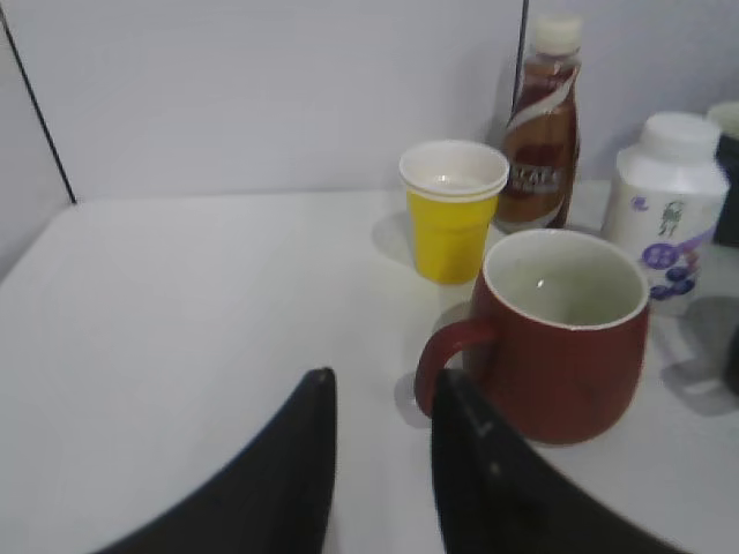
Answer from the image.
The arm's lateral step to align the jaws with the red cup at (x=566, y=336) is 8.4 centimeters right.
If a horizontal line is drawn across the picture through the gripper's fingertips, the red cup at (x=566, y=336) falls above it.
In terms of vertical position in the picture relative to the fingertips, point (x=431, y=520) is further down.
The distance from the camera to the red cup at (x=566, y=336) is 25.4 centimeters.
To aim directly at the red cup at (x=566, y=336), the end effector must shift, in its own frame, down.
